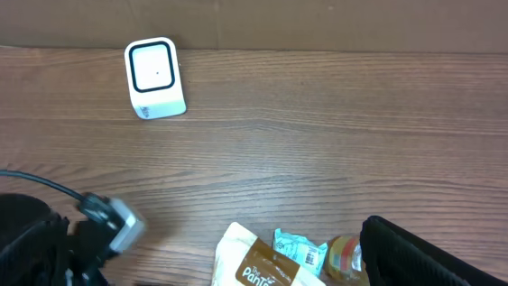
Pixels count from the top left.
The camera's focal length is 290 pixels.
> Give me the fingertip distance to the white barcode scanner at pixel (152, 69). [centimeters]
Close to 44.1 centimeters.
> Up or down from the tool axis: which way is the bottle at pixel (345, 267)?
To aim directly at the bottle at pixel (345, 267), the end effector must shift, in its own frame, down.
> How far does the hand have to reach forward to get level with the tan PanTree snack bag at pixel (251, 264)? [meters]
0.212 meters ahead.
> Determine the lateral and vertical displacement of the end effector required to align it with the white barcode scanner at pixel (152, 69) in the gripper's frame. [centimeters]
Aligning the claw with the white barcode scanner at pixel (152, 69) in the gripper's own frame takes 11.9 centimeters left and 5.4 centimeters down.
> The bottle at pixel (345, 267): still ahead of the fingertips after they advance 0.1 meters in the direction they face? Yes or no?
yes
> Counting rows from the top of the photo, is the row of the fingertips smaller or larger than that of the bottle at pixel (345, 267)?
The row number is smaller for the fingertips.
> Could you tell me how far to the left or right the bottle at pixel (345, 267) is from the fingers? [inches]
Looks like 6.0 inches right.
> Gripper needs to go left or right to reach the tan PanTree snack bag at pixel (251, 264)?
Easy: right.
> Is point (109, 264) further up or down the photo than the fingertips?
Point (109, 264) is further down in the photo.
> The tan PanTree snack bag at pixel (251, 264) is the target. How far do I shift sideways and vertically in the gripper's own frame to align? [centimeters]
It's 4.0 centimeters right and 27.4 centimeters down in the gripper's frame.
